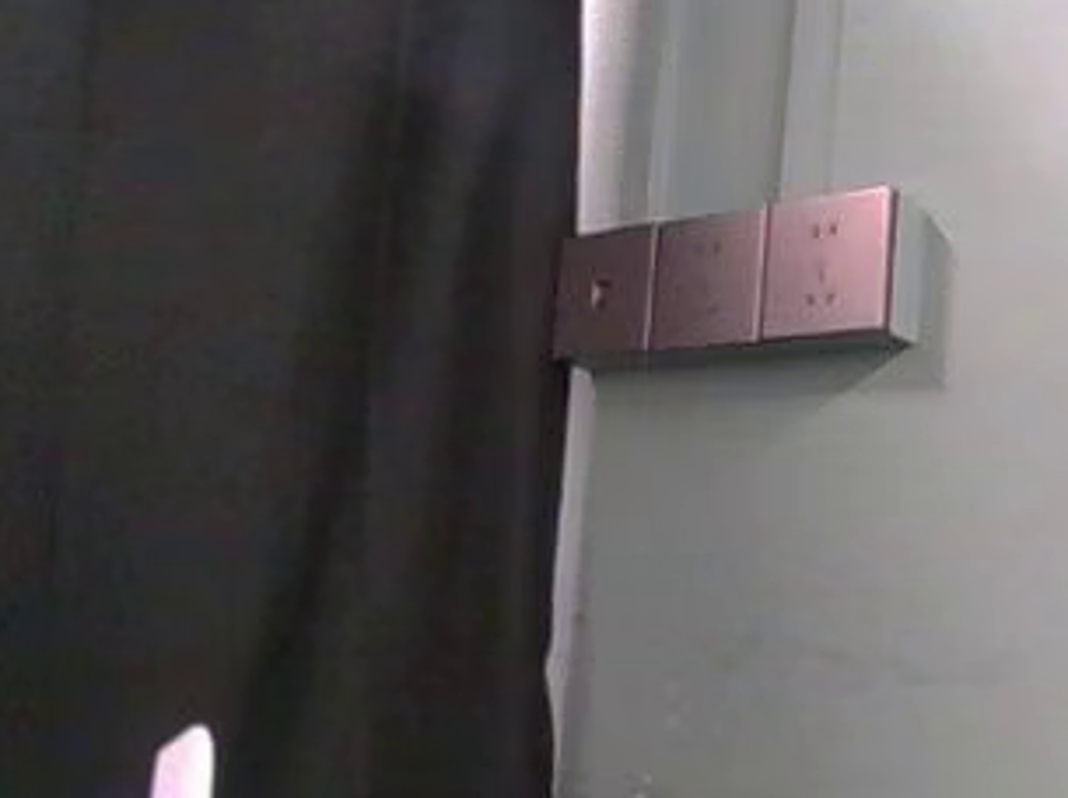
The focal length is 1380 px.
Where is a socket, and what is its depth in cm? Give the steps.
Position in the image: (702, 253)
Opposite edges: (703, 347), (711, 218)
Span in pixels = √((711 - 703)² + (347 - 218)²) = 129 px
True span ≈ 8.2 cm
Distance from the camera = focal length · true span / span in pixels = 1380 · 8.2 / 129 = 87.7 cm
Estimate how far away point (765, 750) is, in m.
0.837
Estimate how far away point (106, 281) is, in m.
0.802
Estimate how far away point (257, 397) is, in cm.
85.0
